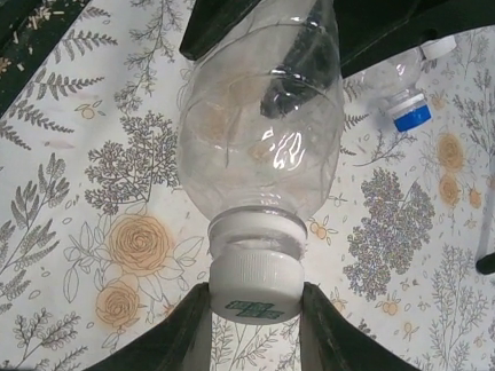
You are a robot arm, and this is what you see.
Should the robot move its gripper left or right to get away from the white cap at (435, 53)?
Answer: left
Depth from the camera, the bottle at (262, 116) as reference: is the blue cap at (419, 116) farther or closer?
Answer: farther
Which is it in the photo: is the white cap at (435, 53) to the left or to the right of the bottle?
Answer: right
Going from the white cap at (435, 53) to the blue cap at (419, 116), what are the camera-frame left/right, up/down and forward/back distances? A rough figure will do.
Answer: 0.04 m left, 0.08 m down, 0.06 m back
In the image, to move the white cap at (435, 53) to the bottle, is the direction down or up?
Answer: down
